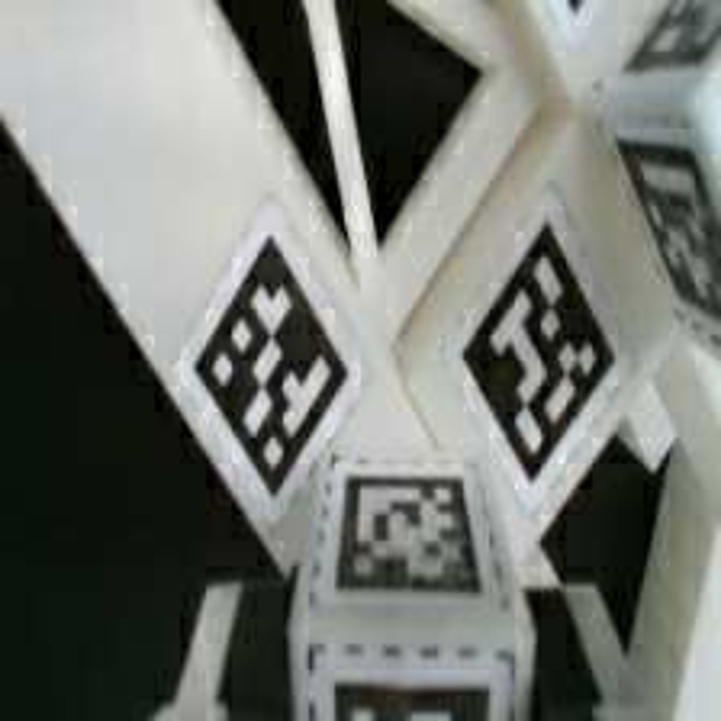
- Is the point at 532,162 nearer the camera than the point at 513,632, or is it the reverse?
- The point at 513,632.
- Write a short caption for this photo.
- Pale angular structure fitted with black-and-white fiducial tags against a dark background.
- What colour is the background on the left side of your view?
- Black
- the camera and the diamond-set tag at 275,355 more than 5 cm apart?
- Yes.
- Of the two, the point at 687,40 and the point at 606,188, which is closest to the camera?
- The point at 687,40.
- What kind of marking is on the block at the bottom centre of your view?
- It has square black-and-white fiducial tags with dashed lines around them.
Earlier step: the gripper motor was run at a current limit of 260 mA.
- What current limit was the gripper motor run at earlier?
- 260 mA
